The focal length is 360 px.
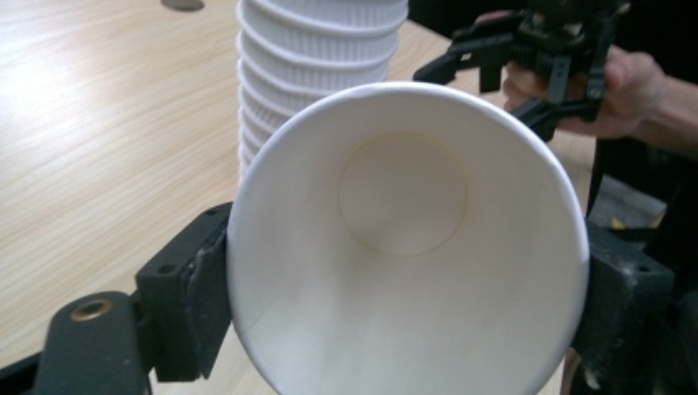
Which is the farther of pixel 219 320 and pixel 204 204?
pixel 204 204

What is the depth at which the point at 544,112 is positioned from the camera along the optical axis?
0.23 metres

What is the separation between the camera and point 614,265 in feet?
0.22

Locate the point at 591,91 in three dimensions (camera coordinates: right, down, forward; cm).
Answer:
(15.1, -6.7, 22.1)

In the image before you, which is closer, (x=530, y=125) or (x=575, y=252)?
(x=575, y=252)

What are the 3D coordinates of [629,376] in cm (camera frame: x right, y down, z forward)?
(5.3, 3.4, 6.8)

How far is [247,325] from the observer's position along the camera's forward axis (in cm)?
8.3

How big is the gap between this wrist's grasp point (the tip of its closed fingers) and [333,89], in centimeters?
7.8

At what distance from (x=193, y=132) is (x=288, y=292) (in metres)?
0.25

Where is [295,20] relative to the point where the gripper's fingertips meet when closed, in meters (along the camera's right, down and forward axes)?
(-0.031, -0.078, 0.029)

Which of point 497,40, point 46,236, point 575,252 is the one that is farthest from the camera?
point 497,40

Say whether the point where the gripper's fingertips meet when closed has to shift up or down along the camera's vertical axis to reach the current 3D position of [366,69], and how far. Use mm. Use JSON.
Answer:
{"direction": "up", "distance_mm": 66}

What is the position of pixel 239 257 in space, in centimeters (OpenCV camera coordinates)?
(-2.5, 1.4, 8.1)

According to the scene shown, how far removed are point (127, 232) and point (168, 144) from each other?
0.09 meters

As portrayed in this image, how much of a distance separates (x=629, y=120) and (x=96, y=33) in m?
0.51

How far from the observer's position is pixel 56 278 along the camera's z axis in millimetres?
201

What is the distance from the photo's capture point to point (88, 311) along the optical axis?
0.06 meters

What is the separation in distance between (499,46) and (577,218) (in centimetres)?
24.0

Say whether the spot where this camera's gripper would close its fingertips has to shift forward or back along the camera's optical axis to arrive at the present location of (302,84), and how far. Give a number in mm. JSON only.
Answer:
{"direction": "forward", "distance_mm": 49}

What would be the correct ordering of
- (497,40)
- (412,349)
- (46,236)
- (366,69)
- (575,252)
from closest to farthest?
(575,252) < (412,349) < (366,69) < (46,236) < (497,40)

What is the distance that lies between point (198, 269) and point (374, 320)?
0.172 ft

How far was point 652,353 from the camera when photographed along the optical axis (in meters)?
0.06

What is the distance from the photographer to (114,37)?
360 mm

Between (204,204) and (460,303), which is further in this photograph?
(204,204)

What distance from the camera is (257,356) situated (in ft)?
0.27

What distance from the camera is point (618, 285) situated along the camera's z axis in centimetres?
6.5

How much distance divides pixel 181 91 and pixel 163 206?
135 mm
